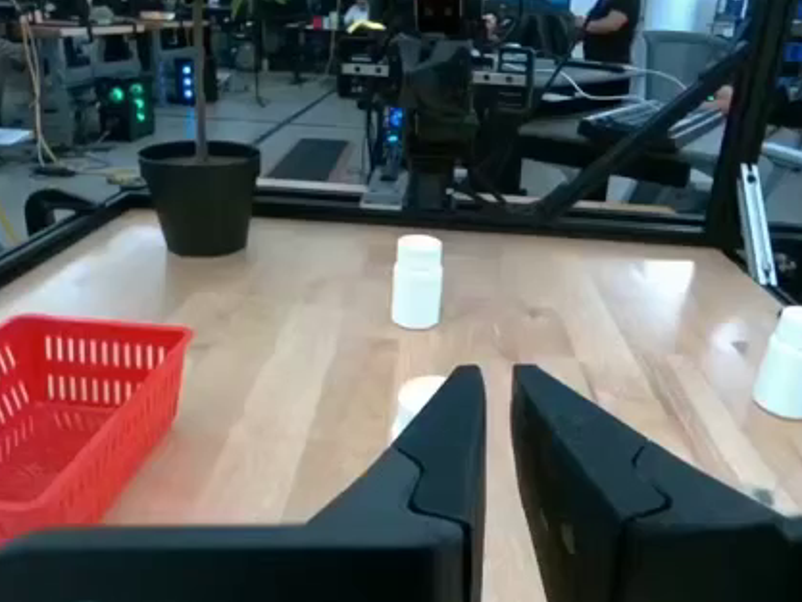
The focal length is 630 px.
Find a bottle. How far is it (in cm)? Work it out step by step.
Location: (418, 258)
Edges: (416, 235), (416, 327)
Span in the image = 327 − 235 = 92 px
Real span ≈ 7.6 cm
Depth = focal length × real span / span in the image = 630 × 7.6 / 92 = 52.0 cm
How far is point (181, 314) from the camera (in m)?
0.509
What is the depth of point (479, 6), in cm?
57.9
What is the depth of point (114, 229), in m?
0.676
